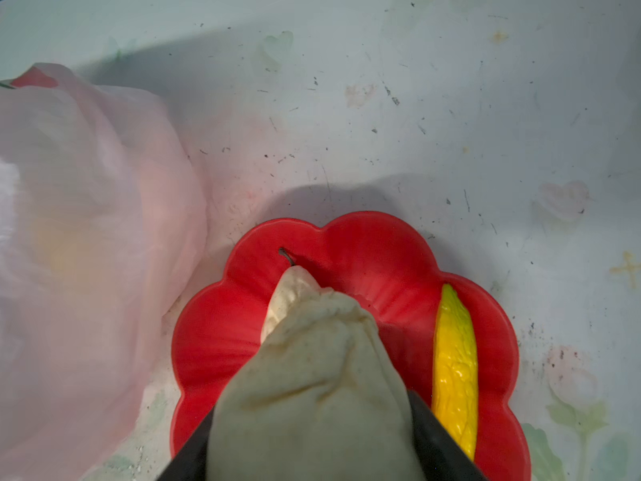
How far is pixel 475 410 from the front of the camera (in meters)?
0.168

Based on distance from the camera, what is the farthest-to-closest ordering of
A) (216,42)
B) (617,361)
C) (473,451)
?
(216,42), (617,361), (473,451)

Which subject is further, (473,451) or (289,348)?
(473,451)

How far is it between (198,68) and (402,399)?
373 millimetres

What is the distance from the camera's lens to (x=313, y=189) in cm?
26.9

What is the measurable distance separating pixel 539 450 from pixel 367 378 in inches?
9.25

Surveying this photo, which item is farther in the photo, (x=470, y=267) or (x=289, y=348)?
(x=470, y=267)

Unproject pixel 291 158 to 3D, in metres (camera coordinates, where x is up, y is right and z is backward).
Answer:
(0.078, -0.030, -0.277)

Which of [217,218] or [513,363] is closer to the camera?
[513,363]

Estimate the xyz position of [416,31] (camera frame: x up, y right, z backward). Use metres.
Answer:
(0.192, 0.094, -0.275)

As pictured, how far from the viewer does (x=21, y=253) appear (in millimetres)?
105

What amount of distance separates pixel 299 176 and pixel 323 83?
95 millimetres

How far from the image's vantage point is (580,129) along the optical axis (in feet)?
0.793

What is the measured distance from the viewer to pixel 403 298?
221 mm

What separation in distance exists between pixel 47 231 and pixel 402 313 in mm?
227

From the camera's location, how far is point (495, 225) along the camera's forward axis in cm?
24.0

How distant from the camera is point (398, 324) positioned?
23.1cm

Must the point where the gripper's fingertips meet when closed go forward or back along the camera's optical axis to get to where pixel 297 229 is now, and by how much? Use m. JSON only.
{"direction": "forward", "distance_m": 0.123}

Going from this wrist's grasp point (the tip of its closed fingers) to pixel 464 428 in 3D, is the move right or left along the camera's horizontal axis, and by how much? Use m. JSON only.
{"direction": "right", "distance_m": 0.091}

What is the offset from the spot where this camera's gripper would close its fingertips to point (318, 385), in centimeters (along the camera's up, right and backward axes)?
(1.4, 0.3, 1.8)

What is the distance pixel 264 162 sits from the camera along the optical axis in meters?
0.281

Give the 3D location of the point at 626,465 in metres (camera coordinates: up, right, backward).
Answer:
(-0.155, 0.225, -0.204)

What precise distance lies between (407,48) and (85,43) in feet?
1.372

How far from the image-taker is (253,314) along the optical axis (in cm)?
23.8

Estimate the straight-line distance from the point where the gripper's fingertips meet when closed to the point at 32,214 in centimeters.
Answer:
13.4

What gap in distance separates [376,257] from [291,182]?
11.4 centimetres

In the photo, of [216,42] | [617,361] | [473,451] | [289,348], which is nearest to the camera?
[289,348]
